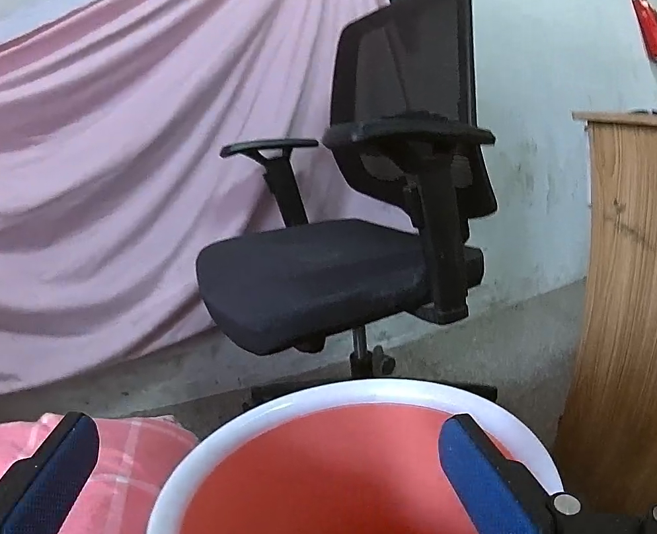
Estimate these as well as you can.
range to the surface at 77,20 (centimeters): 76
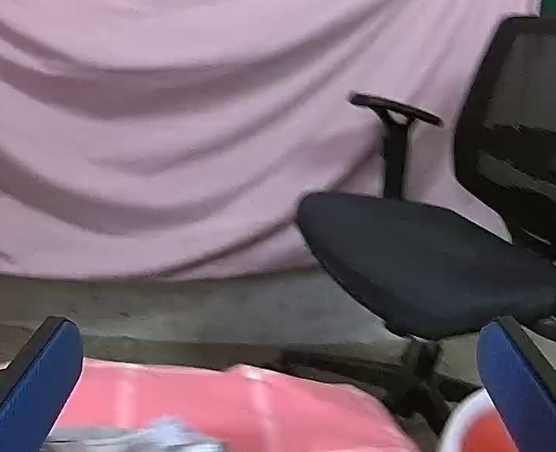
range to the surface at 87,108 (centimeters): 91
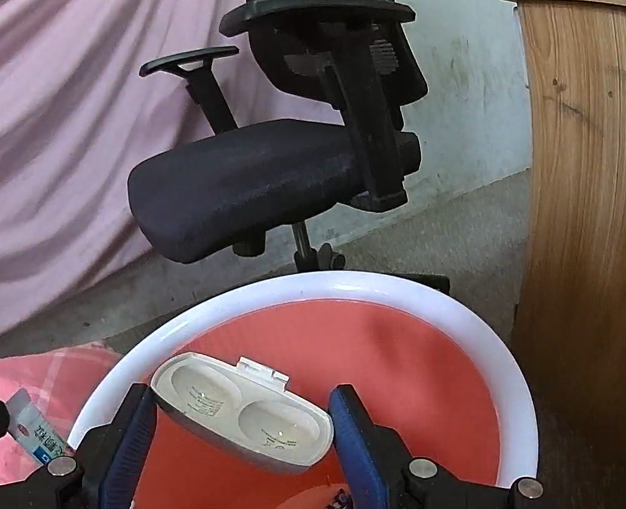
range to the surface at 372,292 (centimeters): 28
